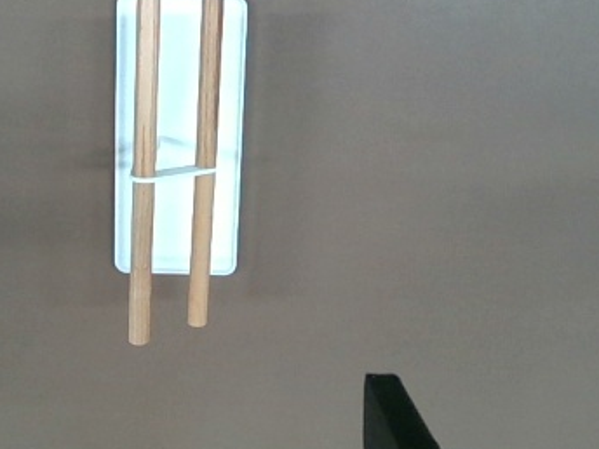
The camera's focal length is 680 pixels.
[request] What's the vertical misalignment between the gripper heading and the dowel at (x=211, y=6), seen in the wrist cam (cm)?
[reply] up by 12.2cm
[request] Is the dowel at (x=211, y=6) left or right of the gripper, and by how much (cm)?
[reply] right by 1.0cm
